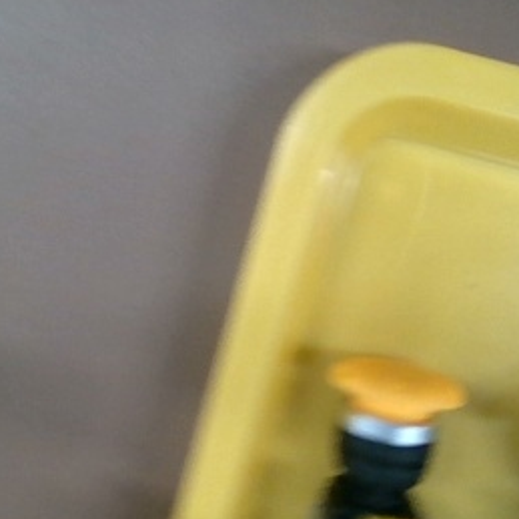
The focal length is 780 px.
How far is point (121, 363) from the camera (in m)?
0.260
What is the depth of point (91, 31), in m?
0.245
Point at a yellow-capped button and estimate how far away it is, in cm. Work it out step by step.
Location: (387, 387)
Opposite edges: (329, 372), (456, 407)
Span in the image = sqrt((456 - 329)^2 + (407 - 372)^2) = 132 px
Real span: about 3.8 cm
Depth = focal length * real span / span in the image = 780 * 3.8 / 132 = 22.5 cm
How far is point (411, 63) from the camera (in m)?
0.210
